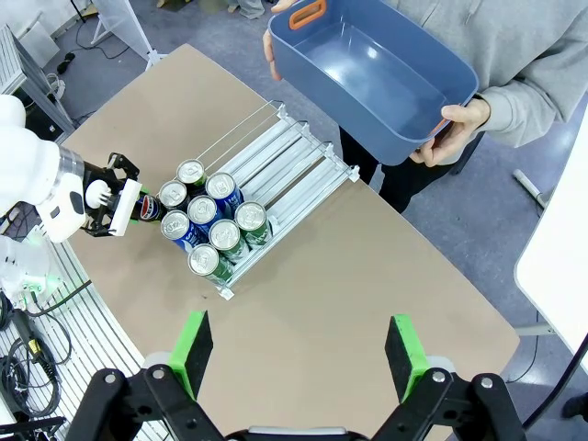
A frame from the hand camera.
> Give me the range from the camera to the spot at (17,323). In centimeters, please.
70.1 centimeters
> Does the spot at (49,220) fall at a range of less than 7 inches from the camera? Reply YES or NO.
NO
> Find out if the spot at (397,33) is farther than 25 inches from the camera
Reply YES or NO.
NO
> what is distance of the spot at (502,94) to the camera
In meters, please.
0.413 meters
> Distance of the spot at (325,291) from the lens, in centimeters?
63.6 centimeters
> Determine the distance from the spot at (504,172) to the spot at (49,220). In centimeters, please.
209.4 centimeters
